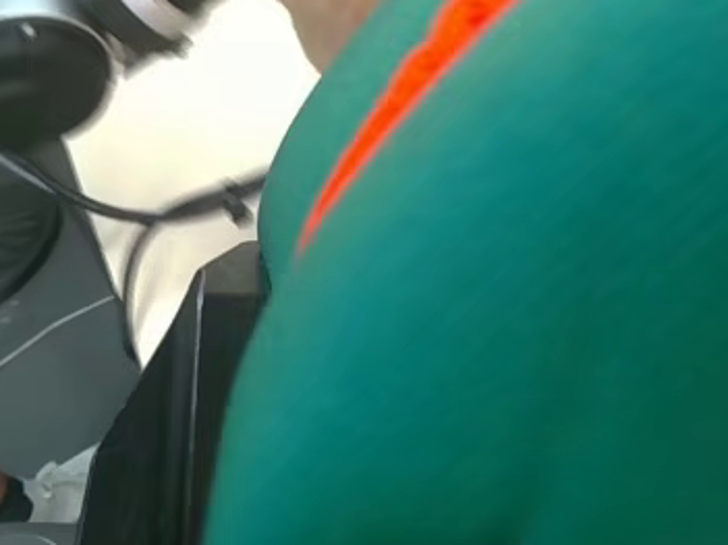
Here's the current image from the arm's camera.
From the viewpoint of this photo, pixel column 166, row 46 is 29.2 centimetres away.
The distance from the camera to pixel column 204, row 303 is 7.3 centimetres.
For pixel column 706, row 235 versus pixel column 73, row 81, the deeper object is pixel column 73, row 81.
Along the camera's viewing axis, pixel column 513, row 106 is 5.0 centimetres out.
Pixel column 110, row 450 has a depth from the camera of 6.9 centimetres.
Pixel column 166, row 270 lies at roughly 33.9 centimetres from the camera.
